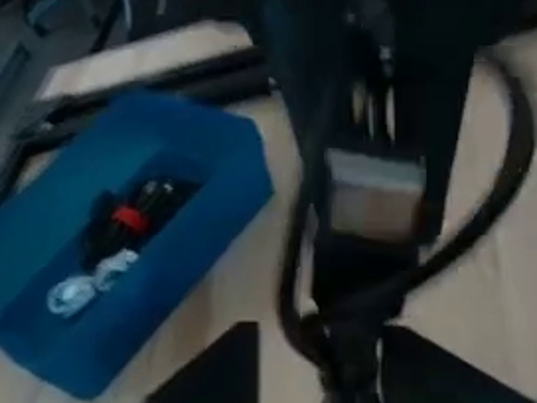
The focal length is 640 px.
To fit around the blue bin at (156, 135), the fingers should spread 27.3 cm.
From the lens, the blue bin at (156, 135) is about 64.0 cm away.
